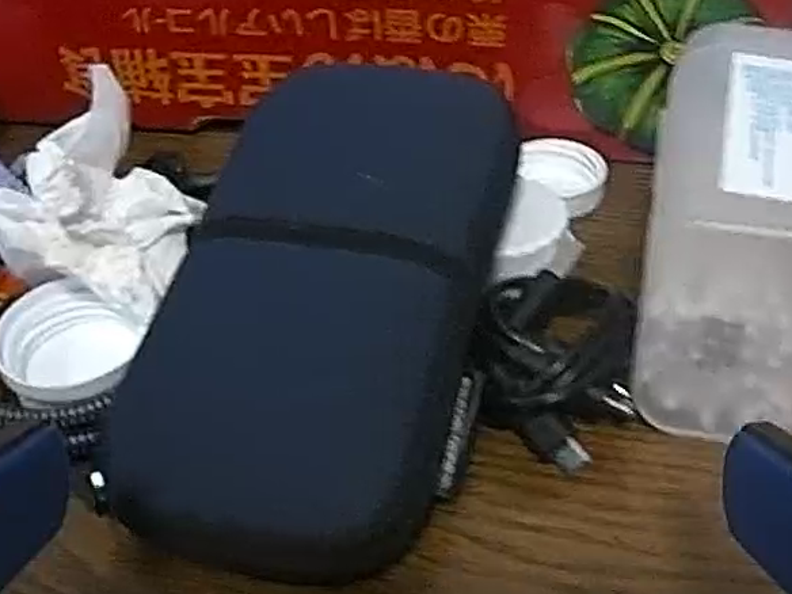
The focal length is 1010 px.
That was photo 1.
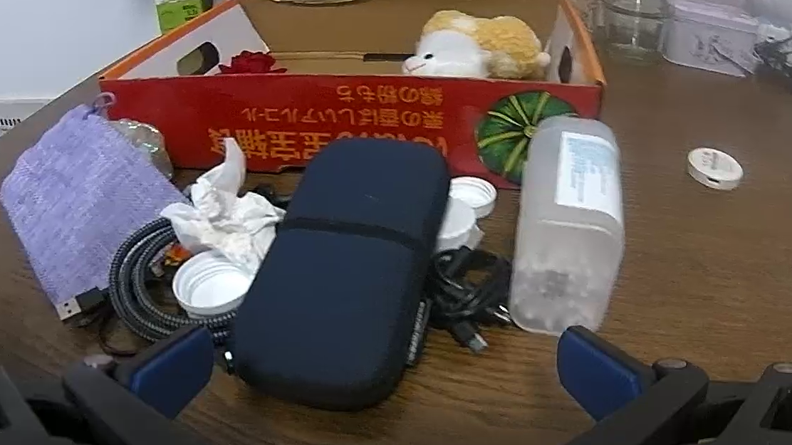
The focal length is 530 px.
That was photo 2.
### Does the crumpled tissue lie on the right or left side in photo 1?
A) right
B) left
B) left

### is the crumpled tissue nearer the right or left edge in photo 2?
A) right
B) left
B) left

